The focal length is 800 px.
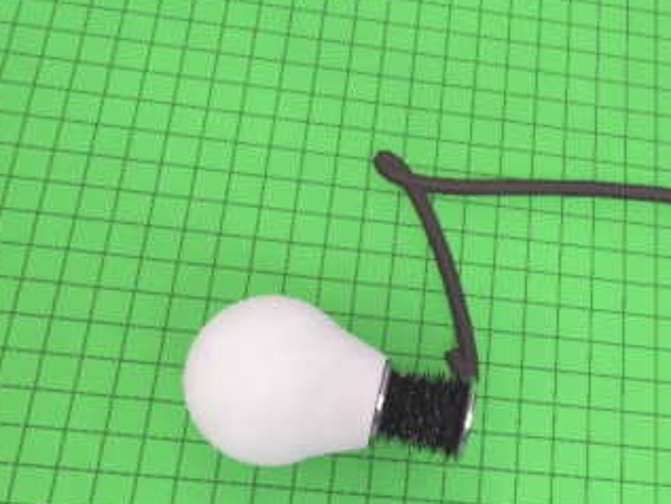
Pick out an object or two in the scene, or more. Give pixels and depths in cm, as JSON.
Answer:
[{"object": "bulb", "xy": [312, 388], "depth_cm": 20.4}]

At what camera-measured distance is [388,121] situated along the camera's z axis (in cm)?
28.4

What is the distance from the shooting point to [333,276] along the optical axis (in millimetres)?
261

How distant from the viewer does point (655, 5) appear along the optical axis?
0.303 m

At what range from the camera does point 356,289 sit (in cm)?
26.0

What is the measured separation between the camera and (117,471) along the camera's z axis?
0.239m

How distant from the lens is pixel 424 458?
0.238 metres

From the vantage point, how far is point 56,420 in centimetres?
24.5

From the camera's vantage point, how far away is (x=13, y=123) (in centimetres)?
28.4
